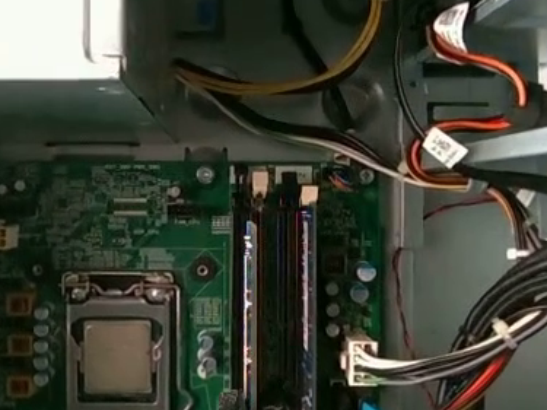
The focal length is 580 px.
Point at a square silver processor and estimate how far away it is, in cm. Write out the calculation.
Location: (117, 346)
Edge pixels: (117, 321), (117, 396)
Span in the image = 396 - 321 = 75 px
Physical span ≈ 3.3 cm
Depth = focal length * physical span / span in the image = 580 * 3.3 / 75 = 25.5 cm
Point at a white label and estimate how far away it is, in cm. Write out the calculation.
Location: (441, 145)
Edge pixels: (427, 134), (460, 160)
Span in the image = sqrt((460 - 427)^2 + (160 - 134)^2) = 42 px
Physical span ≈ 1.4 cm
Depth = focal length * physical span / span in the image = 580 * 1.4 / 42 = 19.3 cm
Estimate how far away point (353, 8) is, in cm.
27.2
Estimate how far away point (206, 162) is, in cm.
26.3
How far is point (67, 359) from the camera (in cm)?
25.6
